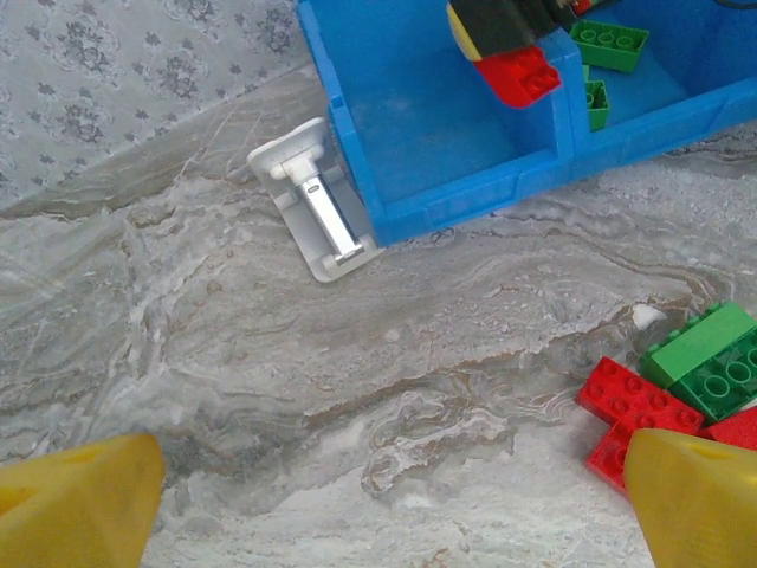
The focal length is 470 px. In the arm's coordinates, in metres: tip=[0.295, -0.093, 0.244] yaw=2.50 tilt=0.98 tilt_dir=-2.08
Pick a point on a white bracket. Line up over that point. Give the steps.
White bracket: pixel (317, 201)
Where the gripper would land: (462, 521)
Offset right in the image ≈ -0.088 m
Offset up in the image ≈ 0.215 m
Image right, in the arm's axes = (cos(yaw), sin(yaw)) = (cos(2.50), sin(2.50)) = (-0.801, 0.598)
Image up, in the arm's axes = (-sin(yaw), cos(yaw)) = (-0.598, -0.801)
Move = offset right × image right + offset up × image up = -0.088 × (-0.801, 0.598) + 0.215 × (-0.598, -0.801) = (-0.058, -0.225) m
Goal = tip + move = (0.295, -0.093) + (-0.058, -0.225) = (0.237, -0.318) m
Distance to move = √((-0.058)² + (-0.225)²) = 0.232 m
Lined up before the move (within 0.02 m)? 0.232 ≥ 0.02, so no
